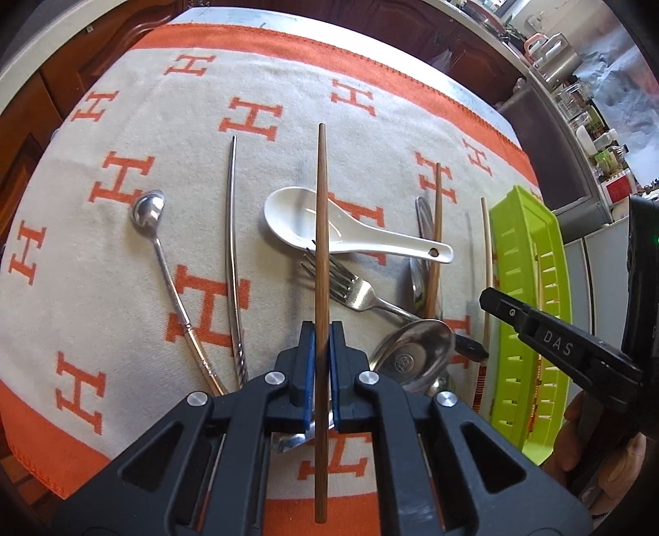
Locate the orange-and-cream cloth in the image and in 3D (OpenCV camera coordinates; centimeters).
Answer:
(123, 255), at (-12.2, -0.2, 12.0)

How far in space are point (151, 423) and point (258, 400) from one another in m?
0.10

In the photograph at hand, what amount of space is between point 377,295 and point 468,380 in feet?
0.38

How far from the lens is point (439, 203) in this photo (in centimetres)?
19.1

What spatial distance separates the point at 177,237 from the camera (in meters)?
0.13

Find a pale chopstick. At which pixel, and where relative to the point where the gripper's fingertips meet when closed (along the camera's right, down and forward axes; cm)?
(489,266), offset (15.5, -2.7, 6.9)

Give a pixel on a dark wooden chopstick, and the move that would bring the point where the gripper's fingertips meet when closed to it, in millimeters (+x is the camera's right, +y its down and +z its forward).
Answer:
(321, 231), offset (-1, -49, -1)

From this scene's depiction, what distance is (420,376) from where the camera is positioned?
13.9cm

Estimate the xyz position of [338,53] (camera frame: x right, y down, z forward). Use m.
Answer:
(0.020, -0.256, 0.240)

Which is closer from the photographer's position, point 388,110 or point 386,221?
point 386,221

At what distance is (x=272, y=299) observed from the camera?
14.2 cm

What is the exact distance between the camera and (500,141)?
308mm

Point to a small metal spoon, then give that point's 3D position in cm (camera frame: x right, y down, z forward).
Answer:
(148, 212), at (-10.8, -2.9, 12.8)

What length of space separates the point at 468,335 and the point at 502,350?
0.166 feet

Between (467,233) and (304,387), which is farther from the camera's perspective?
(467,233)

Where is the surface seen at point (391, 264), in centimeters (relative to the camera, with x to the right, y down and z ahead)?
(4.8, 0.4, 17.3)

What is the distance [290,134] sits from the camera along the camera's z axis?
0.18 meters

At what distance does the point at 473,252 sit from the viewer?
204 millimetres

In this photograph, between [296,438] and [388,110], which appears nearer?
[296,438]

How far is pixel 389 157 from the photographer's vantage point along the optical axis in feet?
0.67

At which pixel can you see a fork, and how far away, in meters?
[349,287], 0.157 meters

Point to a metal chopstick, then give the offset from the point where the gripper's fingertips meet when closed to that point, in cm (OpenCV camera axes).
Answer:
(233, 246), offset (-5.2, -4.2, 1.0)

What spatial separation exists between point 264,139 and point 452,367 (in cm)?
22.4
